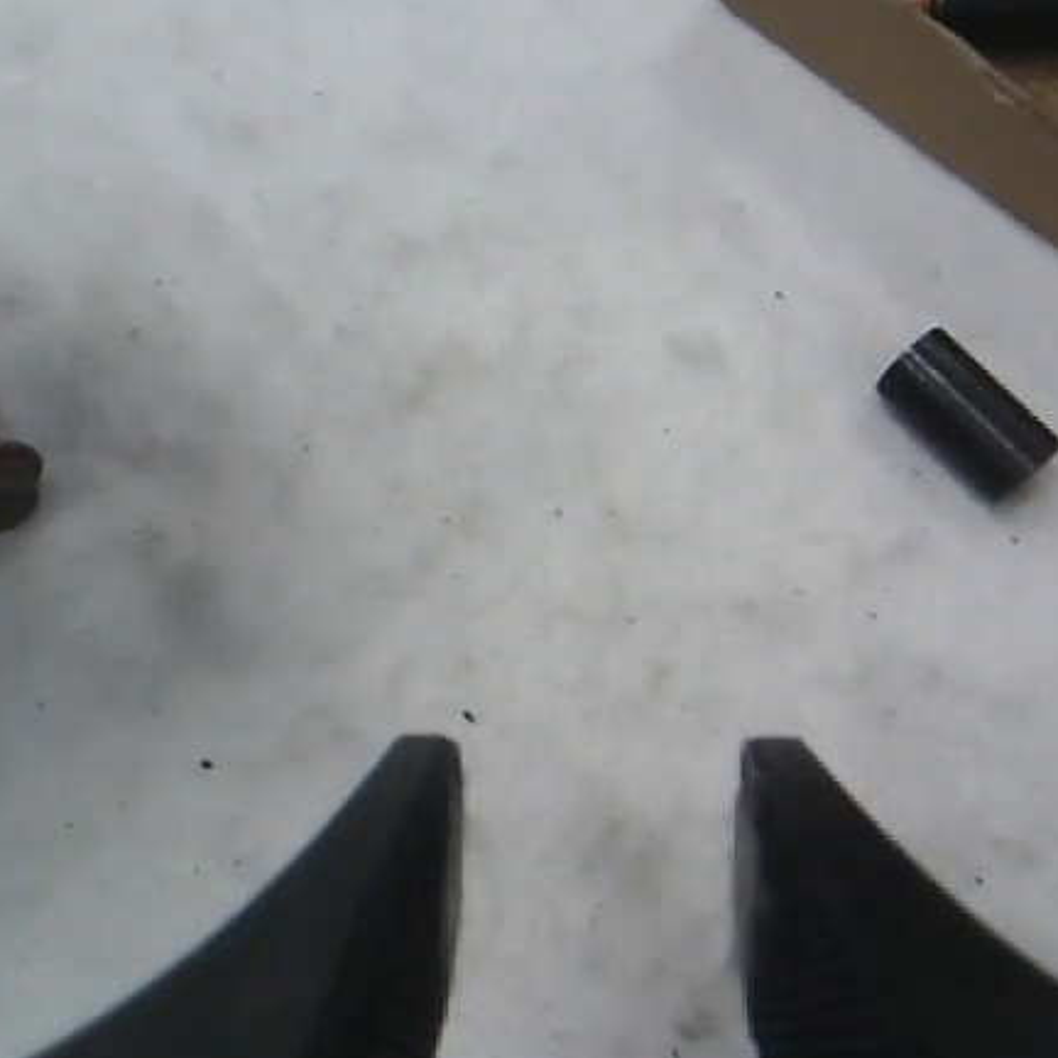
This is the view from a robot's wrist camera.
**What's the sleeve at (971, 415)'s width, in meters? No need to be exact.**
Roughly 0.02 m.

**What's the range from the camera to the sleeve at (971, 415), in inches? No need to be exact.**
Roughly 9 in.

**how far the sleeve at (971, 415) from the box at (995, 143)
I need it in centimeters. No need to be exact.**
Roughly 6 cm.

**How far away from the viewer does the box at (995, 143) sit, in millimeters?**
Roughly 244 mm.

